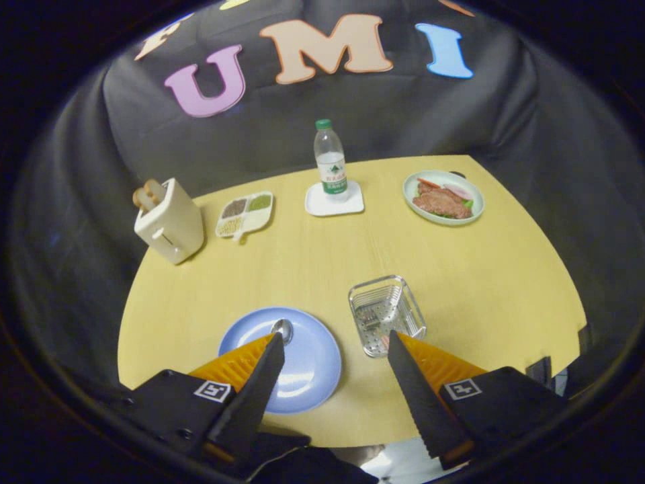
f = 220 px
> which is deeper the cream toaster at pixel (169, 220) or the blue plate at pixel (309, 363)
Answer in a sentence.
Given the cream toaster at pixel (169, 220) and the blue plate at pixel (309, 363), the farther one from the lens is the cream toaster.
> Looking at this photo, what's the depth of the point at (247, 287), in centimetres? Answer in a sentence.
The point at (247, 287) has a depth from the camera of 41.1 centimetres.
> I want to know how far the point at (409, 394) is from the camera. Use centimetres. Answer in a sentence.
The distance between the lens and the point at (409, 394) is 7.8 centimetres.
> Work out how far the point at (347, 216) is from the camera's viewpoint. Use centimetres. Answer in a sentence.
From where the picture was taken, the point at (347, 216) is about 48.8 centimetres away.
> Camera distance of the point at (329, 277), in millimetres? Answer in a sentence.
The point at (329, 277) has a depth from the camera of 392 millimetres.
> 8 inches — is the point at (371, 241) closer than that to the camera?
No.
